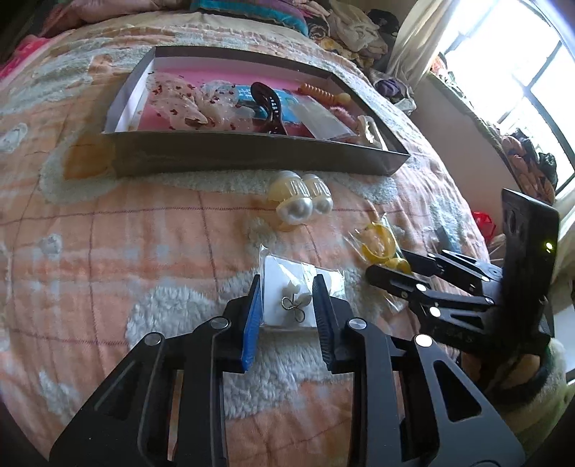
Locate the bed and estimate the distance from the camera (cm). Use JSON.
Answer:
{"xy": [108, 234], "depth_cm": 10.2}

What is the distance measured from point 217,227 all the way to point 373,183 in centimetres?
17.7

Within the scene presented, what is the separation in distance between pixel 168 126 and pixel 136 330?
0.142 meters

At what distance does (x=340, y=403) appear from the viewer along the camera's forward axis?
110mm

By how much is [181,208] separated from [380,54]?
193.1 cm

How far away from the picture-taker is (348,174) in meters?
0.220

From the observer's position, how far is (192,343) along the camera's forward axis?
0.210ft

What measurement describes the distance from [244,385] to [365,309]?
103 millimetres

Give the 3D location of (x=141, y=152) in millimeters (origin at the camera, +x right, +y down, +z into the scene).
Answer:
(-95, -50, 115)

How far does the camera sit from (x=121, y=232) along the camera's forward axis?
0.349ft

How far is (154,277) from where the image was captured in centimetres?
10.4

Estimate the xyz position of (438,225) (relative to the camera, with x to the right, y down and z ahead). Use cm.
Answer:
(21.8, -0.5, 26.5)

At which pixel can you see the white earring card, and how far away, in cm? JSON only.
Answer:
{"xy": [293, 298], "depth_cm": 11.8}

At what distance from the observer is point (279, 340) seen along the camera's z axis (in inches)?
4.70

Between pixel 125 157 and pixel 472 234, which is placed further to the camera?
pixel 472 234

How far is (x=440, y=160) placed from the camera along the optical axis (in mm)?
422

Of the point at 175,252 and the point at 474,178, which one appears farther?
the point at 474,178

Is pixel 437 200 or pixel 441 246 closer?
pixel 441 246

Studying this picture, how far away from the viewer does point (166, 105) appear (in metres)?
0.135
